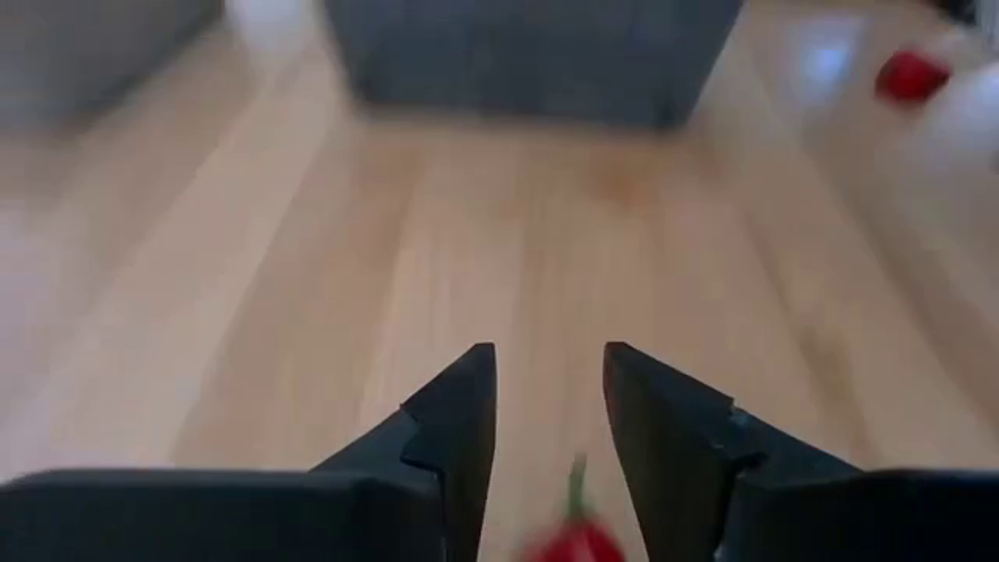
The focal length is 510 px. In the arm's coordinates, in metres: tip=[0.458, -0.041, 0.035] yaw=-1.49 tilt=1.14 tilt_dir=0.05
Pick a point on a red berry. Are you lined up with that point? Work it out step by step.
Red berry: pixel (576, 537)
Spot straight below the gripper: (532, 459)
Gap right in the image ~ 0.010 m
Gap up in the image ~ -0.020 m
Image right, in the arm's axes = (cos(yaw), sin(yaw)) = (cos(-1.49), sin(-1.49)) = (0.081, -0.997)
Image up, in the arm's axes = (-sin(yaw), cos(yaw)) = (0.997, 0.081)
Move = gap right * image right + gap up * image up = 0.010 * (0.081, -0.997) + (-0.020) * (0.997, 0.081) = (-0.019, -0.012) m
New position = tip + move = (0.458, -0.041) + (-0.019, -0.012) = (0.439, -0.053) m
Distance to move = sqrt((-0.019)**2 + (-0.012)**2) = 0.022 m
Lined up (within 0.02 m)? 0.022 >= 0.02, so no
